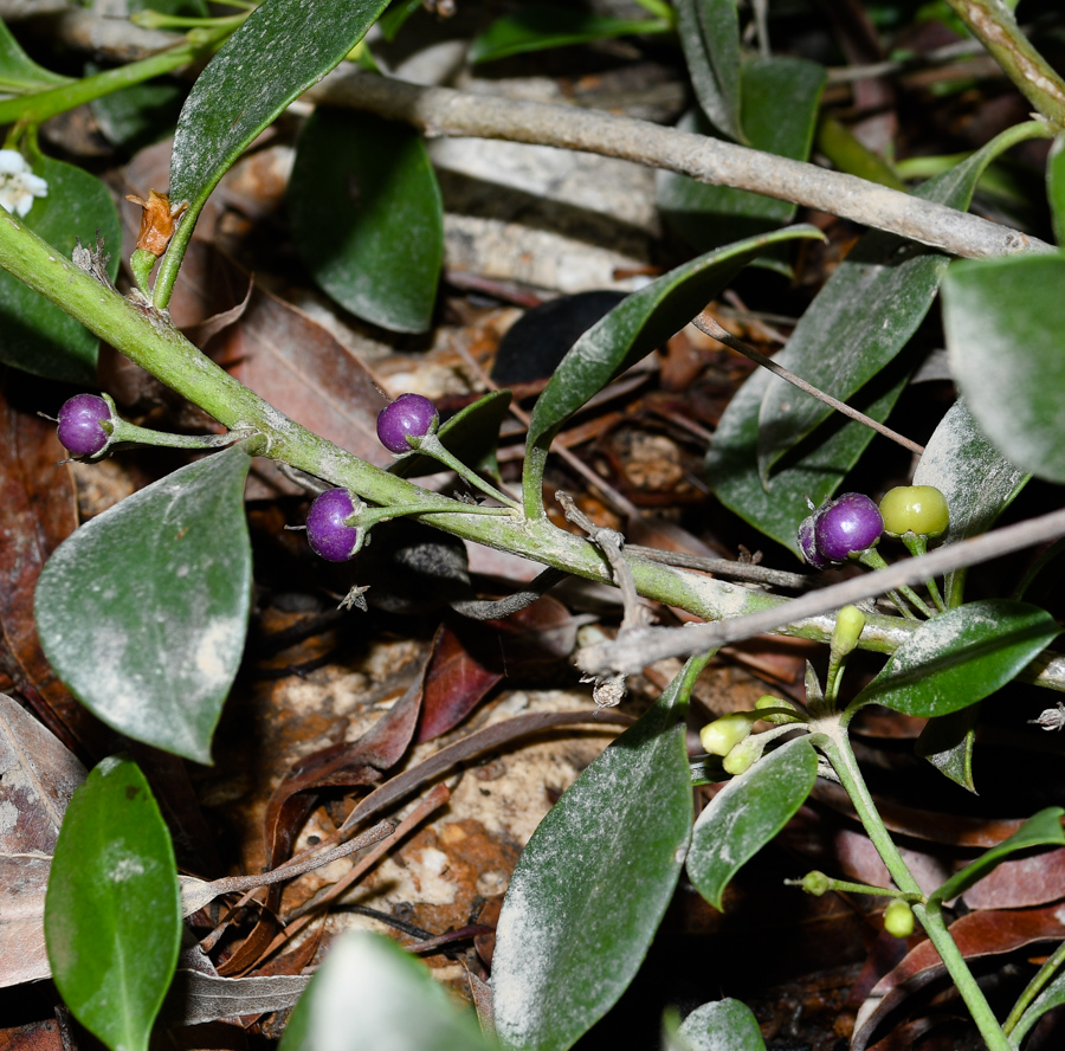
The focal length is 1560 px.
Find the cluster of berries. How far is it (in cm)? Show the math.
Pixel: (870, 522)
Endpoints: (799, 542), (946, 501)
Span in pixels = √((946 - 799)² + (542 - 501)²) = 153 px
Real span ≈ 1.6 cm
Distance from the camera = focal length · real span / span in pixels = 1560 · 1.6 / 153 = 16.3 cm
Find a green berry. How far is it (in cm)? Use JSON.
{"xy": [915, 510], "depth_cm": 16.7}
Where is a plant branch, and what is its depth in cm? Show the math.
Pixel: (671, 159)
Endpoints: (322, 82), (1050, 247)
Span in pixels = √((1050 - 322)² + (247 - 82)²) = 746 px
Real span ≈ 10.2 cm
Distance from the camera = focal length · real span / span in pixels = 1560 · 10.2 / 746 = 21.3 cm
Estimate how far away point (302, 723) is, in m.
0.208
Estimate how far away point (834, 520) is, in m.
0.165
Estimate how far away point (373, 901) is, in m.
0.192
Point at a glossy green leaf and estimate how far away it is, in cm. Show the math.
Pixel: (595, 882)
Endpoints: (521, 1045), (695, 662)
Span in pixels = √((695 - 521)² + (1045 - 662)²) = 421 px
Real span ≈ 4.3 cm
Distance from the camera = focal length · real span / span in pixels = 1560 · 4.3 / 421 = 15.9 cm
